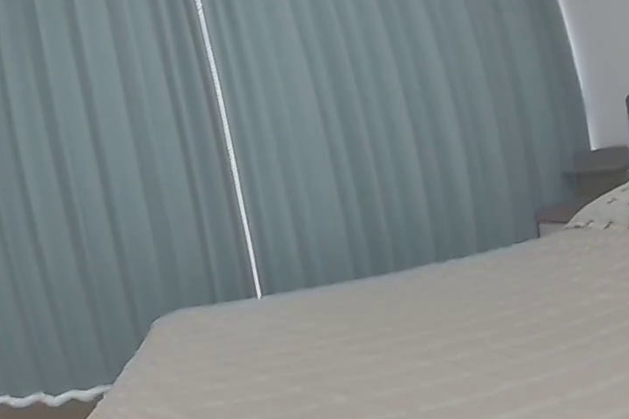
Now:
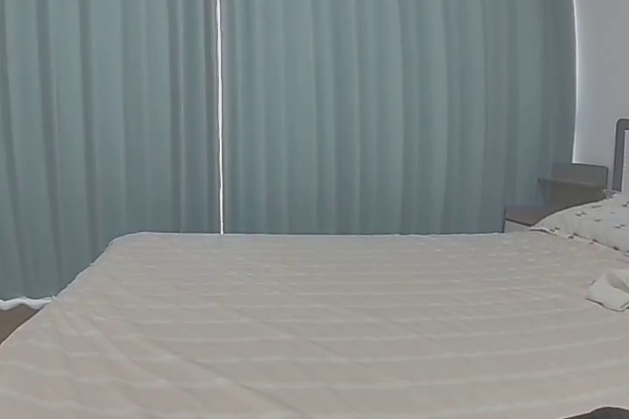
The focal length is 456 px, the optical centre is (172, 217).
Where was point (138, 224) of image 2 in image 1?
[176, 299]
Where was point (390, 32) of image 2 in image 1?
[385, 63]
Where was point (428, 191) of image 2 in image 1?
[456, 209]
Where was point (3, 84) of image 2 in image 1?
[21, 184]
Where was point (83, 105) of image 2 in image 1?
[102, 192]
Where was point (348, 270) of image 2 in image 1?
[392, 313]
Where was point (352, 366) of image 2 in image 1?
[412, 418]
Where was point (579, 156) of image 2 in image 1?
[597, 142]
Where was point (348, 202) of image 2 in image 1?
[379, 238]
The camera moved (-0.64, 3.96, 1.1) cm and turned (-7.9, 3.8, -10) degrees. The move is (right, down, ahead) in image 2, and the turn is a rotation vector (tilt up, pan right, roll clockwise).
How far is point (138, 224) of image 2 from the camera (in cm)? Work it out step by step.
Match in image 1: (176, 299)
Lens distortion: small
With the camera's turn undone = (176, 299) rotated by (7.9, -3.8, 10) degrees = (137, 233)
Parallax in y = 233 - 224 = 9 px, too small to triangulate
Depth by eye ≈ 195.6 cm
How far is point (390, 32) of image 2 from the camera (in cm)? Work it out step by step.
Match in image 1: (385, 63)
Lens distortion: too large to triangulate
Depth by eye ≈ 170.9 cm
